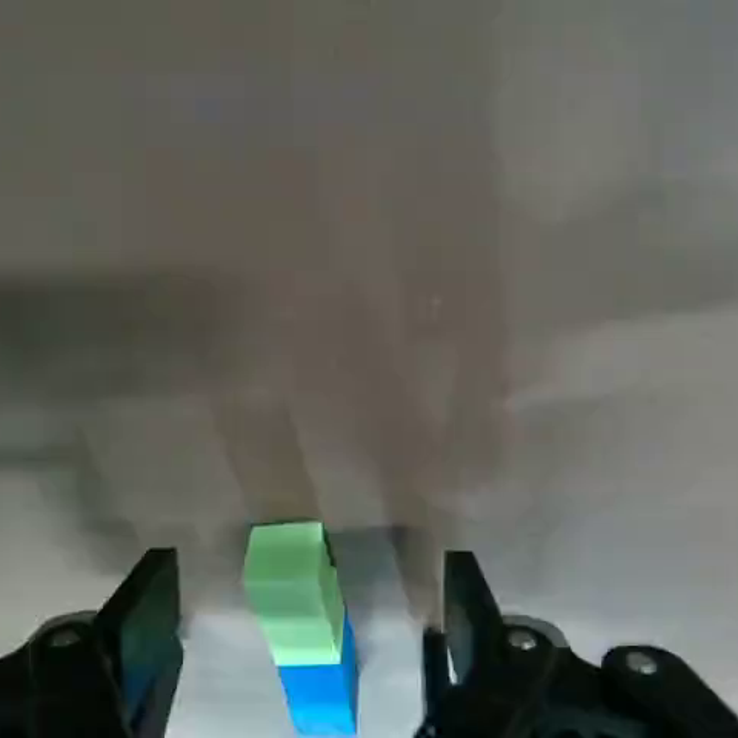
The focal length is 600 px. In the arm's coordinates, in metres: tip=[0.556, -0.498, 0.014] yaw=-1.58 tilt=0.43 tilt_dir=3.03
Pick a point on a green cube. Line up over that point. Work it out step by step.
Green cube: pixel (291, 594)
Spot straight below the gripper: (314, 570)
Gap right in the image ≈ -0.004 m
Gap up in the image ≈ 0.001 m
Image right, in the arm's axes = (cos(yaw), sin(yaw)) = (cos(-1.58), sin(-1.58)) = (-0.009, -1.000)
Image up, in the arm's axes = (-sin(yaw), cos(yaw)) = (1.000, -0.009)
Move = gap right · image right + gap up · image up = -0.004 · (-0.009, -1.000) + 0.001 · (1.000, -0.009) = (0.001, 0.004) m
Goal = tip + move = (0.556, -0.498) + (0.001, 0.004) = (0.557, -0.494) m
Distance to move = √(0.001² + 0.004²) = 0.004 m
Lined up to begin with (within 0.02 m)? 0.004 < 0.02, so yes
